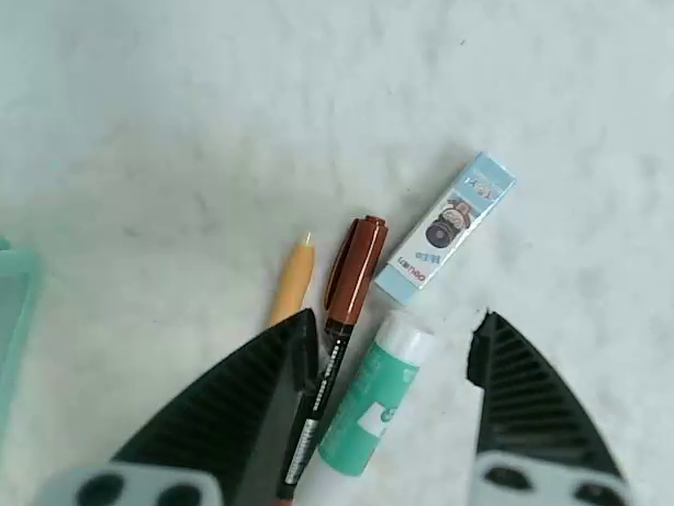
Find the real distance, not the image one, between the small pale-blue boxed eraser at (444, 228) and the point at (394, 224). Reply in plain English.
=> The vector from the small pale-blue boxed eraser at (444, 228) to the point at (394, 224) has a length of 2.1cm.
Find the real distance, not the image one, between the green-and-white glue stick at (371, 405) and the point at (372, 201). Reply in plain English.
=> The vector from the green-and-white glue stick at (371, 405) to the point at (372, 201) has a length of 8.2cm.
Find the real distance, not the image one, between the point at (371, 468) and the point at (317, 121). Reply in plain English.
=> The vector from the point at (371, 468) to the point at (317, 121) has a length of 14.7cm.
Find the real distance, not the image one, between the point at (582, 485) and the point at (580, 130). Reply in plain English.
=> The vector from the point at (582, 485) to the point at (580, 130) has a length of 15.6cm.
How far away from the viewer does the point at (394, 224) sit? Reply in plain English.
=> The estimated depth of the point at (394, 224) from the camera is 20.3cm.
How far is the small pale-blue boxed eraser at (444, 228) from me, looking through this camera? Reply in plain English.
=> The scene depth at the small pale-blue boxed eraser at (444, 228) is 19.1cm.
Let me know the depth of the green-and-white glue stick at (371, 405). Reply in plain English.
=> The green-and-white glue stick at (371, 405) has a depth from the camera of 19.3cm.
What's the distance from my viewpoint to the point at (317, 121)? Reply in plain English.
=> The distance between the camera and the point at (317, 121) comes out to 20.6cm.
